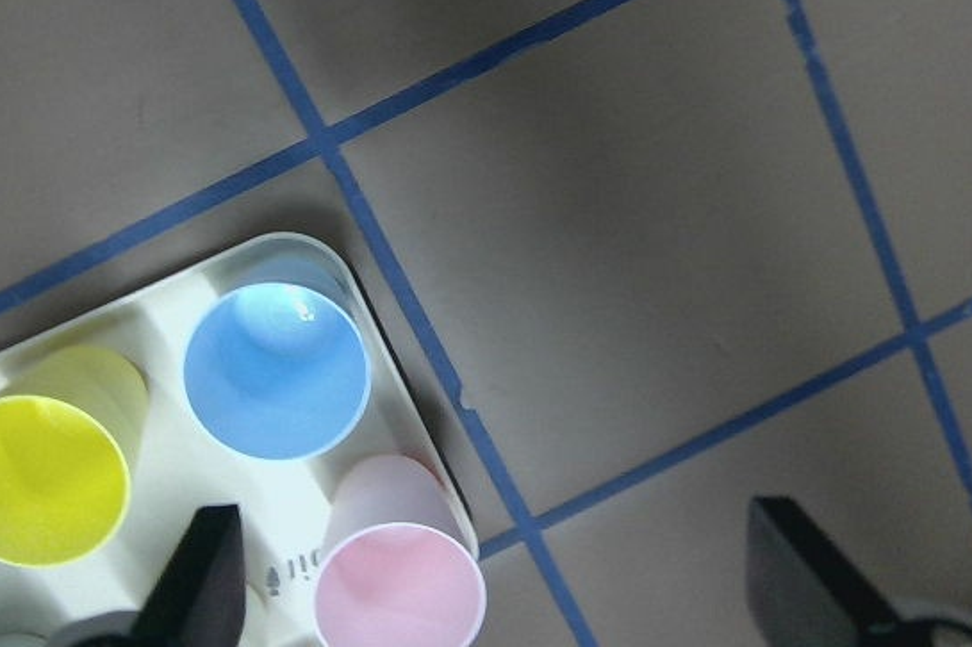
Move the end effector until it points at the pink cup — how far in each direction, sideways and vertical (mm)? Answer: Left 28 mm, then down 150 mm
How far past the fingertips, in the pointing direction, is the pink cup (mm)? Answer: ~239 mm
